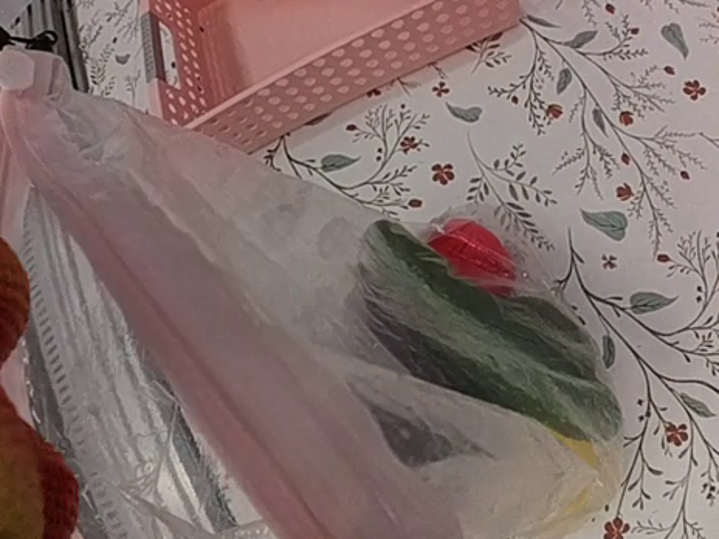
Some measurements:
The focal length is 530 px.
[INFO] lens-to-point at (701, 428) distance (millimeters): 284
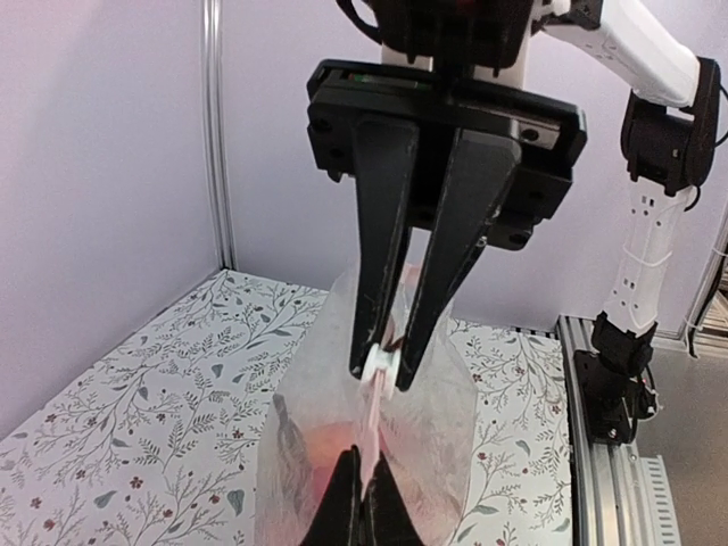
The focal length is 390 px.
[INFO] lens-to-point at (381, 362) distance (millimeters): 106
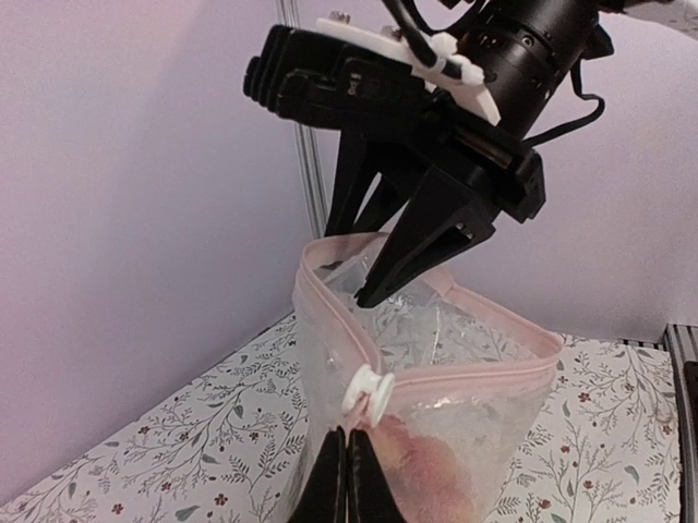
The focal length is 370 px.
[INFO] lens-to-point at (235, 177) distance (millimeters): 638
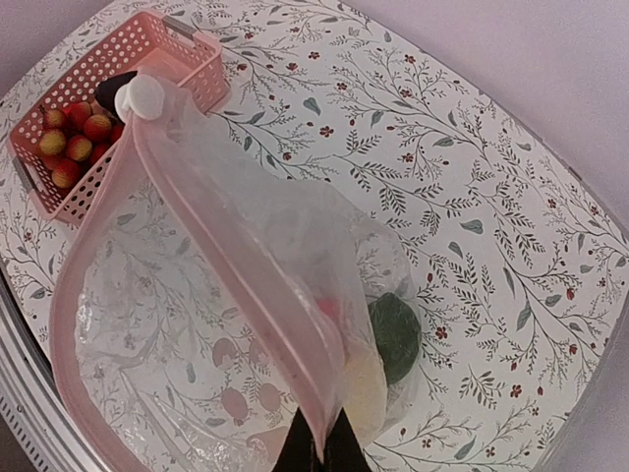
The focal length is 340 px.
[INFO] lens-to-point at (482, 227) distance (millimeters): 376
